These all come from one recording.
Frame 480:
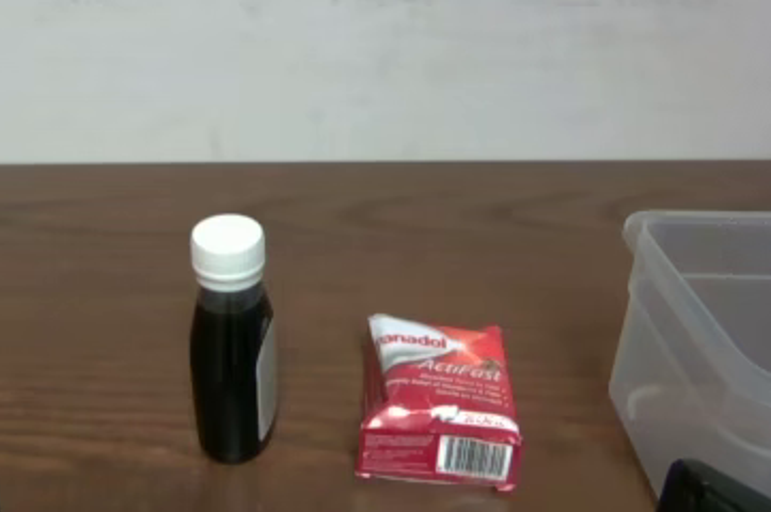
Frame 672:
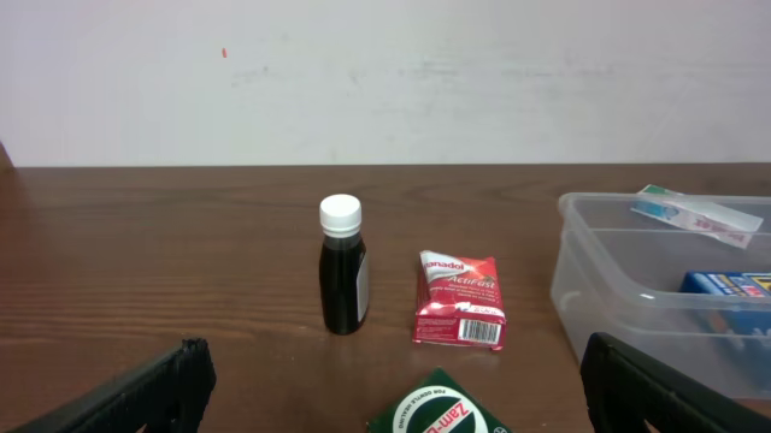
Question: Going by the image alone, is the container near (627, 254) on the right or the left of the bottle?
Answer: right

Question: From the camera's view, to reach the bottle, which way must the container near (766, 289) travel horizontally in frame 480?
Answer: left

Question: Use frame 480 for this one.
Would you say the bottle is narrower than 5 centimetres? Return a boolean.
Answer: True

